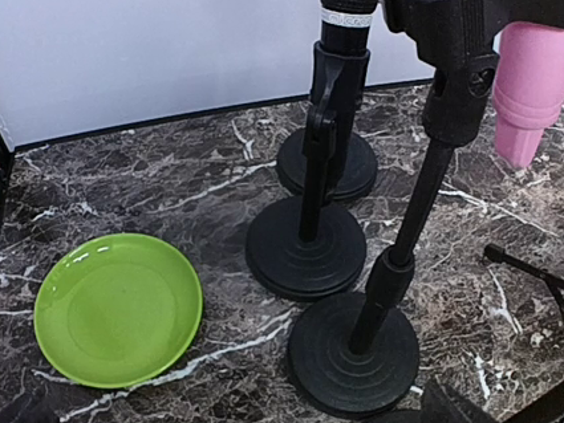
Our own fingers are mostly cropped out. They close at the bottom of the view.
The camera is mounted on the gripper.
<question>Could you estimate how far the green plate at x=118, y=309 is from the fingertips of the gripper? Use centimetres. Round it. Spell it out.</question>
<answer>thirty-one centimetres</answer>
